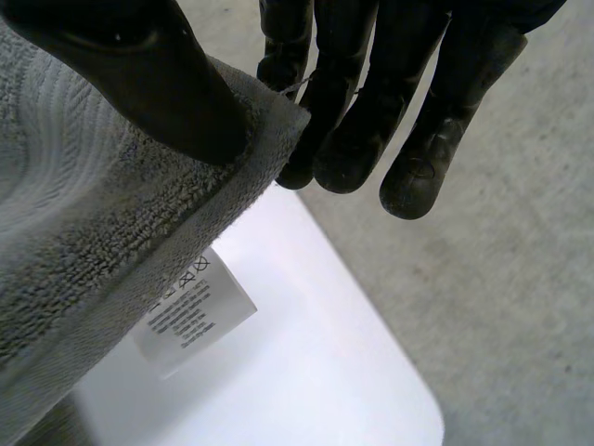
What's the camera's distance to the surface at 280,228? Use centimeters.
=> 60.2 cm
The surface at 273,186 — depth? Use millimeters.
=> 671 mm
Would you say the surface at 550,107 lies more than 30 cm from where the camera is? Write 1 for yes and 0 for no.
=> 1
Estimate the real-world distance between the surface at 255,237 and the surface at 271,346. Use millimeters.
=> 163 mm
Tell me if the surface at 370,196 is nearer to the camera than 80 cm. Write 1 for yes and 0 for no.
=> 1
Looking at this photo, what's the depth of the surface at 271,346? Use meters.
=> 0.427 m
